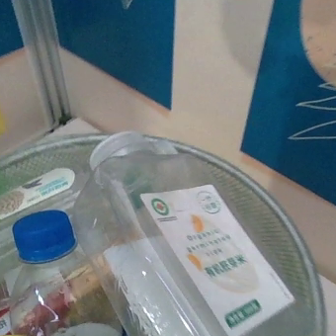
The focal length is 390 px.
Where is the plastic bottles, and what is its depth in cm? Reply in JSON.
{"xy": [185, 276], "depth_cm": 19.4}
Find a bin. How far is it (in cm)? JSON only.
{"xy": [288, 241], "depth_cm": 27.2}
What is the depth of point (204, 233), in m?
0.22
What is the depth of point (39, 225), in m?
0.21
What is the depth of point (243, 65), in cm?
44.8
